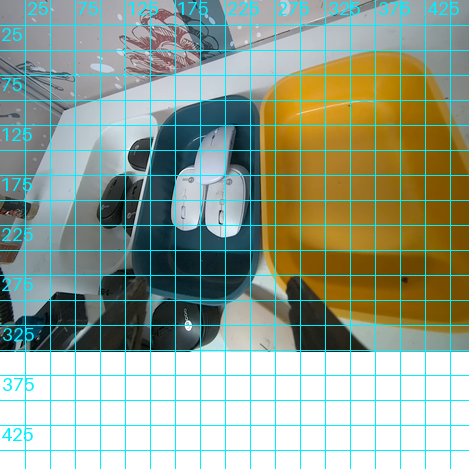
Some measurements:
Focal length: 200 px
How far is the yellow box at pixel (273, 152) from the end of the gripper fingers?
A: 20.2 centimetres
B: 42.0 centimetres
A
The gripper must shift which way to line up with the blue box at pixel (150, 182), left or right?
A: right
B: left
B
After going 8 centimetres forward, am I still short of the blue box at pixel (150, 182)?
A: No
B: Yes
B
